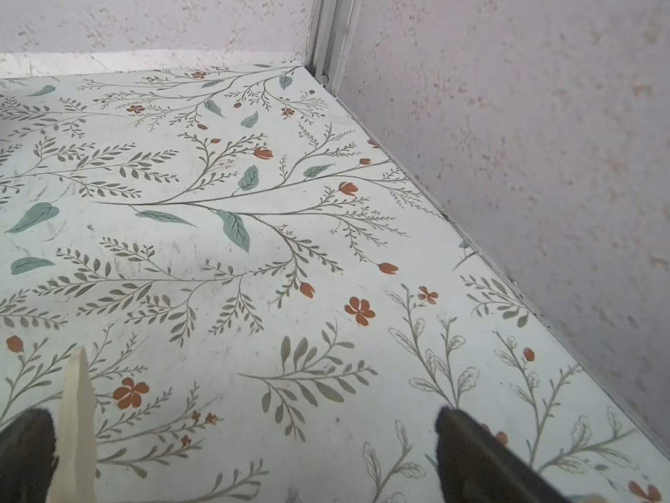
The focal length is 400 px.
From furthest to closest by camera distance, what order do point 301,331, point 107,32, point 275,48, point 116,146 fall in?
point 275,48 > point 107,32 > point 116,146 > point 301,331

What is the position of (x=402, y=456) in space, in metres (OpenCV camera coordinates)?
(0.026, 0.082, 0.194)

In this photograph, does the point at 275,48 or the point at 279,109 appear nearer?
the point at 279,109

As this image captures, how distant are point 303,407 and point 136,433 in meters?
0.07

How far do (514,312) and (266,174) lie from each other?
180mm

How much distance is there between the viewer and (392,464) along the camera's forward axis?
0.625 feet

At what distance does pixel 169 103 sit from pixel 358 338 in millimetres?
265

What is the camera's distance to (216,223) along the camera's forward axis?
0.836 ft

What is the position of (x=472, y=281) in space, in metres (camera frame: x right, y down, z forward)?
(0.081, 0.015, 0.276)

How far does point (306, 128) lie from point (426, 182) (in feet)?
0.43

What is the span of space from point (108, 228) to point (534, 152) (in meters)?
0.30

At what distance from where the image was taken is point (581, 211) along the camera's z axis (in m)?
0.30

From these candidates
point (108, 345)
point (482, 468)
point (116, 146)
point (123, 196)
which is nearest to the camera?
point (482, 468)

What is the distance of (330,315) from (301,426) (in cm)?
6.0

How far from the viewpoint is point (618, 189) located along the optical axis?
0.28 meters

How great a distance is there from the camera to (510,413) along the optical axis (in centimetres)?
22.3

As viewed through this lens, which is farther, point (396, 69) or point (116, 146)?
point (396, 69)

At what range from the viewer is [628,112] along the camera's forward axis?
268 millimetres

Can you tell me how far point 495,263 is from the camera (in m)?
0.37

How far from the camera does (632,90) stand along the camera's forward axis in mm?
263

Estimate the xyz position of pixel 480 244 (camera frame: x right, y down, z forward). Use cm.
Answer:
(11.8, -0.8, 37.5)

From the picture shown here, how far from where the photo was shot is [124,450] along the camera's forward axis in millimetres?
160

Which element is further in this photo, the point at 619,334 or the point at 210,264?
the point at 619,334
